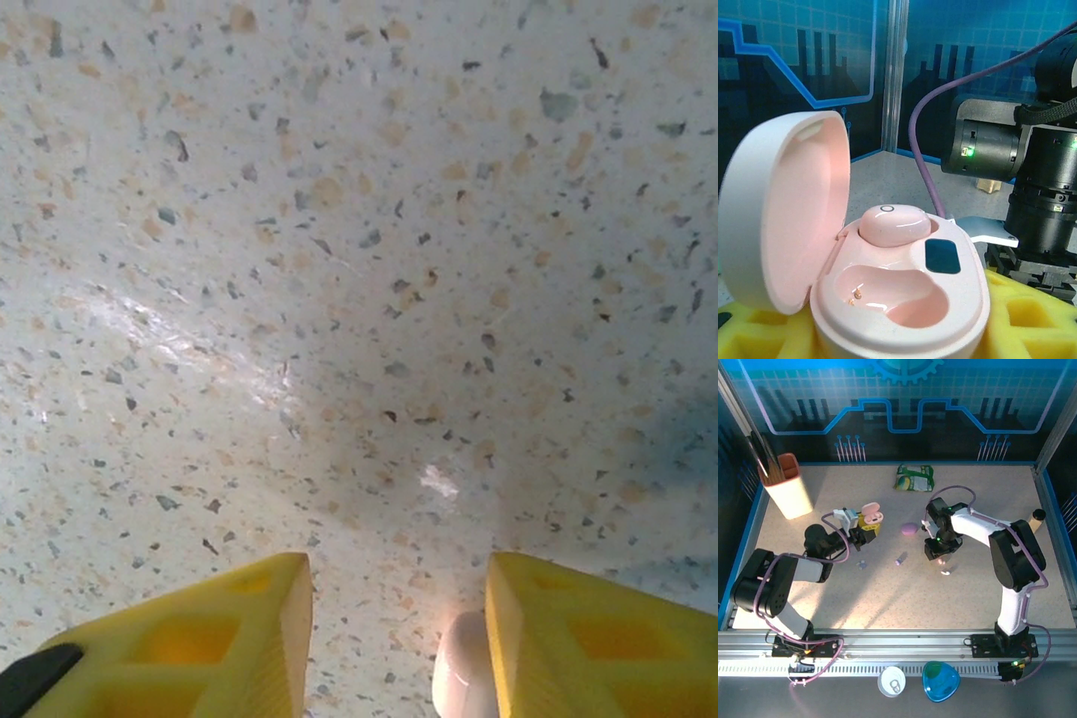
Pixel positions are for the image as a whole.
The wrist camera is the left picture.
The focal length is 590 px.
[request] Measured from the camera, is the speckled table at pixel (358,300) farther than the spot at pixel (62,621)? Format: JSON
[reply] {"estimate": false}
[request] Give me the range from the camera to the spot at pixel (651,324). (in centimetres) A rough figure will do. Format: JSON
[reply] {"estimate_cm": 8}
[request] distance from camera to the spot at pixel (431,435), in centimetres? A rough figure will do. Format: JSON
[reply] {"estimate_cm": 9}
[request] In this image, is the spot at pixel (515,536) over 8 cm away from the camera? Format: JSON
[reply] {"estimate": true}
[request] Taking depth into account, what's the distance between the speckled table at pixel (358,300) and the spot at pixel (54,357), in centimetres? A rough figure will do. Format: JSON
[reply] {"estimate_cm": 6}
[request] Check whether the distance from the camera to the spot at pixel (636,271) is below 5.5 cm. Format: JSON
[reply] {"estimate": false}
